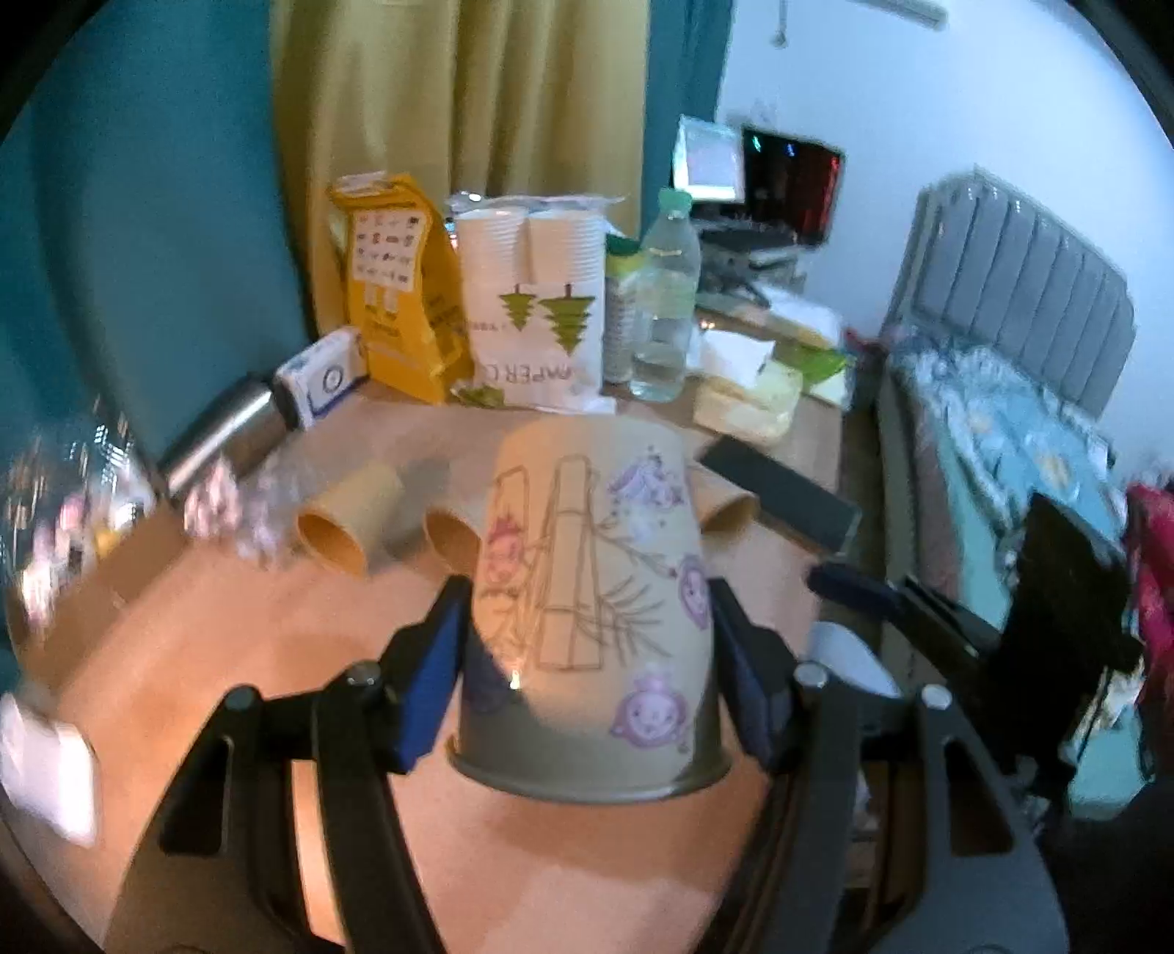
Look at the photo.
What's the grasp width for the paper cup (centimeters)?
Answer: 5.7 centimetres
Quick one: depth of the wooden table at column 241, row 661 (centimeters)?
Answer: 24.8 centimetres
